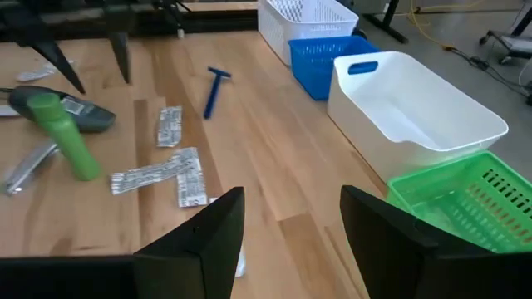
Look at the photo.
Q1. If a gripper carried one of them right in front of its camera, which would leave less of the scene visible, the green bottle cap at 45,105 or the white bin at 412,123?
A1. the white bin

Q2. If a slot were just wide enough for the green bottle cap at 45,105 to pass through, could the white bin at 412,123 pass through it too?
A2. no

